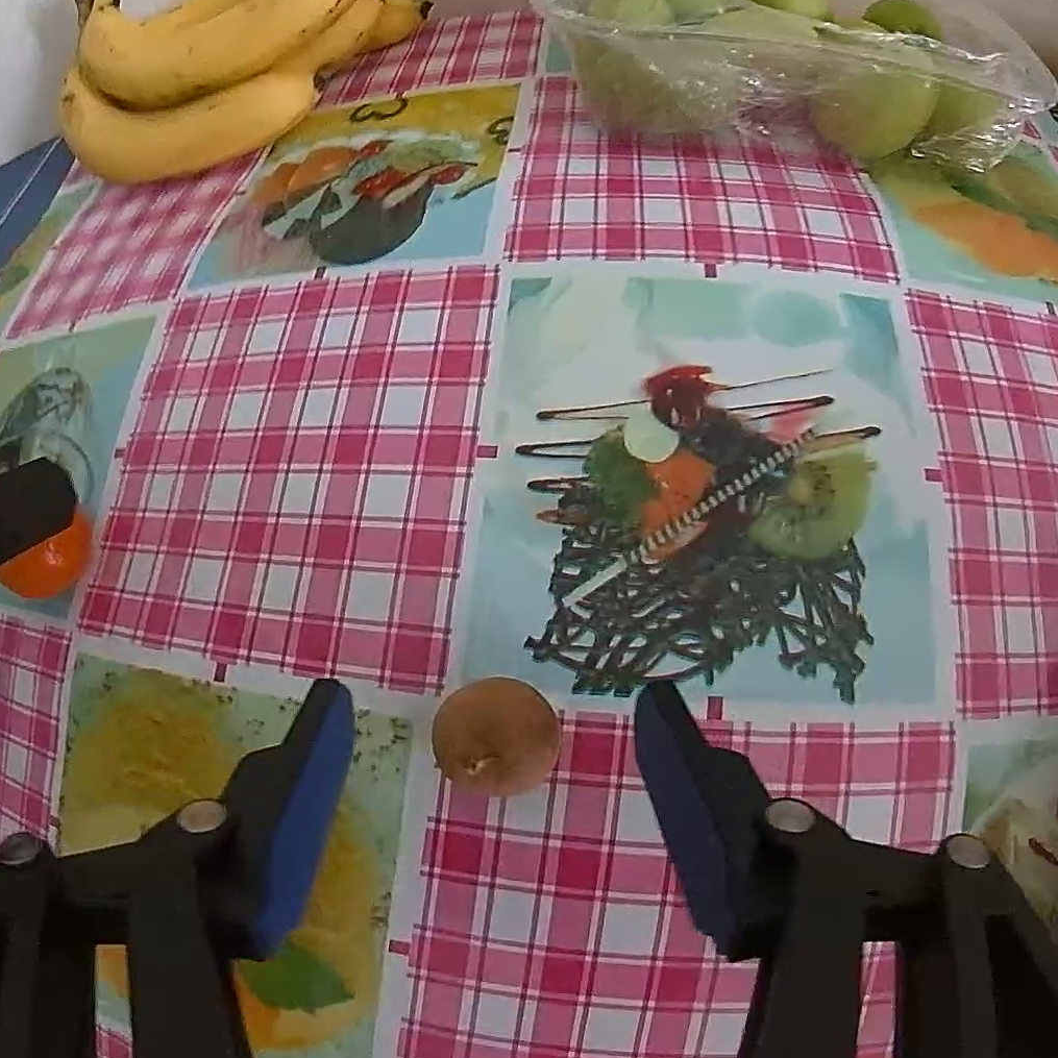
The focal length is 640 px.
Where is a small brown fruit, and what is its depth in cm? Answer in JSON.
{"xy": [493, 728], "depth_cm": 12.1}
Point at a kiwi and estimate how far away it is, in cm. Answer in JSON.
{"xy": [817, 512], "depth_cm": 14.3}
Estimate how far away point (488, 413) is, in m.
0.170
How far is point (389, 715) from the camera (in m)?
0.148
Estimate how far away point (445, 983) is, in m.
0.123
